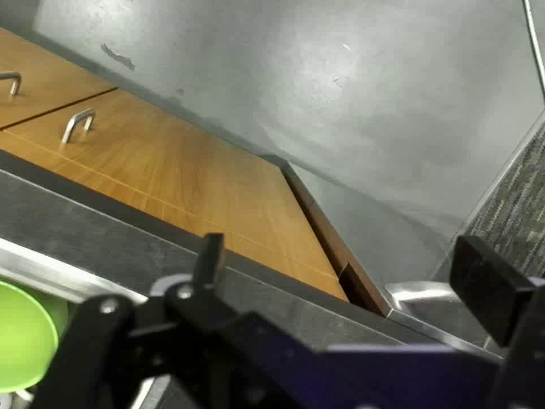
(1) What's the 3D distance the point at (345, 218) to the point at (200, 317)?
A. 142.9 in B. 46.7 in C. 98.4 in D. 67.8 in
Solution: B
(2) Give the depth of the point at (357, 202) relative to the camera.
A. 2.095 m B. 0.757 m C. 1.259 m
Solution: C
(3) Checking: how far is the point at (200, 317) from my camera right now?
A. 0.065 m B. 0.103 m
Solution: B
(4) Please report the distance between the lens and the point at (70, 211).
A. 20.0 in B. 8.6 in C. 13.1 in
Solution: C
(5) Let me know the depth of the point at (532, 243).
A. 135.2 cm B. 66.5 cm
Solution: A
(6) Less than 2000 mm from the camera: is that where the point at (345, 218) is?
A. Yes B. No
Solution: A
